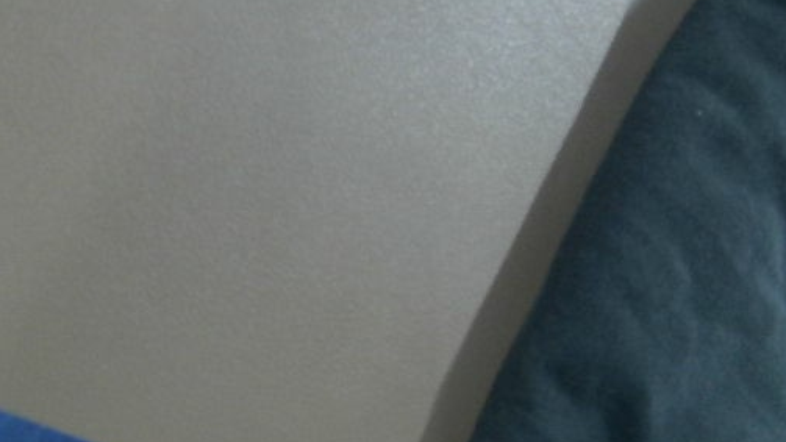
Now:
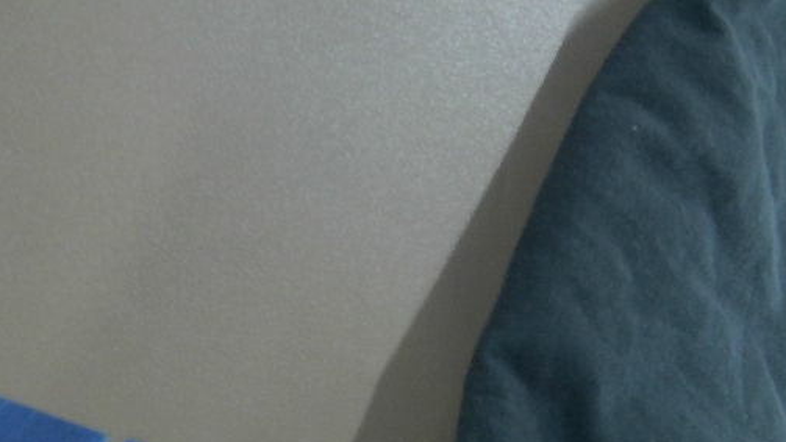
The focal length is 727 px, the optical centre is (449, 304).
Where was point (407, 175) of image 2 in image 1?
[453, 165]
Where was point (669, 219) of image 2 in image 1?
[737, 215]
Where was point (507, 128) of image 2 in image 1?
[561, 114]
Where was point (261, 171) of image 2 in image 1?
[295, 158]
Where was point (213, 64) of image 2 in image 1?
[242, 38]
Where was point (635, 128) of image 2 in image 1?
[701, 115]
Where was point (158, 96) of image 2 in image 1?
[181, 72]
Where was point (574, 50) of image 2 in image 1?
[634, 29]
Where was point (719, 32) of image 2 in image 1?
out of view
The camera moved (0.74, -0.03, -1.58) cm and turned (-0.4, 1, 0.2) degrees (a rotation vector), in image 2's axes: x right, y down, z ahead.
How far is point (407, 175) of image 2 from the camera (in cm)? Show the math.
Same point in image 1: (453, 165)
Lens distortion: small
With the camera's turn undone = (453, 165) rotated by (0.4, -1, -0.2) degrees = (440, 160)
Disparity in x = 440 - 407 = 33 px
Pixels from centre = 440 - 449 = -9 px
Depth = (focal length × move right - pixels from centre × move ahead) / disparity = (727 × 0.74 - (-9) × (-1.58)) / 33 = (537.98 - 14.22) / 33 = 523.76 / 33 = 15.9 cm
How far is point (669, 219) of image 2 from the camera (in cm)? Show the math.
Same point in image 1: (737, 215)
Lens distortion: small
With the camera's turn undone = (737, 215) rotated by (0.4, -1, -0.2) degrees = (722, 209)
Disparity in x = 722 - 669 = 53 px
Pixels from centre = 722 - 449 = 273 px
Depth = (focal length × move right - pixels from centre × move ahead) / disparity = (727 × 0.74 - 273 × (-1.58)) / 53 = (537.98 - (-431.34)) / 53 = 969.32 / 53 = 18.3 cm
